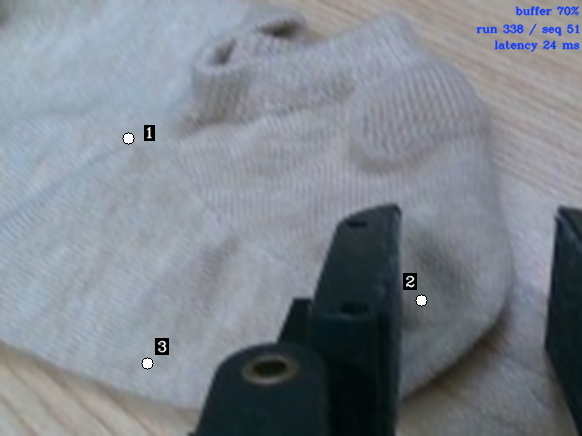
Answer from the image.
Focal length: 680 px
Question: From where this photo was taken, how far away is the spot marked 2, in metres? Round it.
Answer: The camera is 0.10 m from the spot marked 2.

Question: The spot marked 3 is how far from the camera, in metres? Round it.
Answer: 0.11 m or so.

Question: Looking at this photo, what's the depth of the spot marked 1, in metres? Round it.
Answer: That's 0.13 m.

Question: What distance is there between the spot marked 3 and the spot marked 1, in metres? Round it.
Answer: The distance is about 0.05 m.

